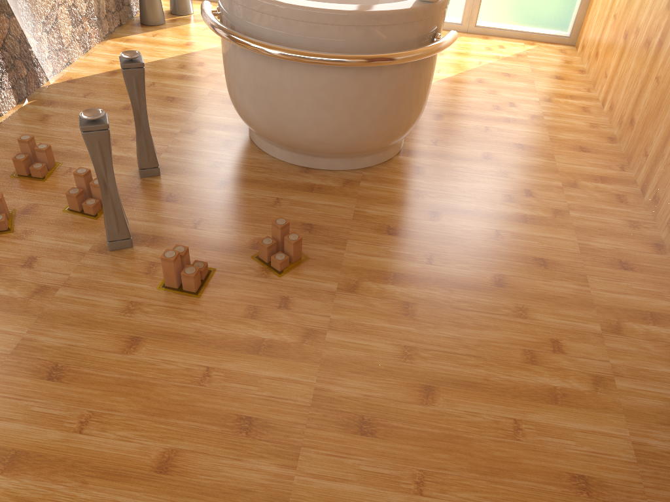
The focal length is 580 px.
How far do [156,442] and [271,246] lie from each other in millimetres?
723

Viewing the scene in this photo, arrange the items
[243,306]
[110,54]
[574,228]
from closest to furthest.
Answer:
1. [243,306]
2. [574,228]
3. [110,54]

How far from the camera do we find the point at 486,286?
1.92 meters

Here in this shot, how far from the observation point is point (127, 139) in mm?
2483

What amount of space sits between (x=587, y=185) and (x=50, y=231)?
2.10m

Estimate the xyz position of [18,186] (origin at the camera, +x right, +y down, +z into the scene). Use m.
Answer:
(-1.18, -0.24, 2.17)

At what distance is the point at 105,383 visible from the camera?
60.2 inches

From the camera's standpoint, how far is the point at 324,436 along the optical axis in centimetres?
145

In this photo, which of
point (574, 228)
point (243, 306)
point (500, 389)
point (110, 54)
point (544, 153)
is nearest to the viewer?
point (500, 389)

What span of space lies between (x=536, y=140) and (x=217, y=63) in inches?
67.5

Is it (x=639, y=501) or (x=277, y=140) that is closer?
(x=639, y=501)

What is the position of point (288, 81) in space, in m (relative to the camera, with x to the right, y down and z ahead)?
(-0.16, -0.59, 2.02)

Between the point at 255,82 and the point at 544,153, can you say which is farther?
the point at 544,153

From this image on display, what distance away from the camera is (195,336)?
1670 mm

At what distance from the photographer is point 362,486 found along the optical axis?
136 centimetres

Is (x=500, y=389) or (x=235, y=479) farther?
(x=500, y=389)

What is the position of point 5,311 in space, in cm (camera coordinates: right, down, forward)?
(-96, 18, 170)

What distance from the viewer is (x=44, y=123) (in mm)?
2540

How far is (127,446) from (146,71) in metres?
2.20

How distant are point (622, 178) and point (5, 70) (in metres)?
2.70

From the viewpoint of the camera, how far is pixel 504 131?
2773 millimetres

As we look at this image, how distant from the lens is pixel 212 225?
6.80 feet

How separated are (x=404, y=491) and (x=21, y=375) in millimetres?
1029
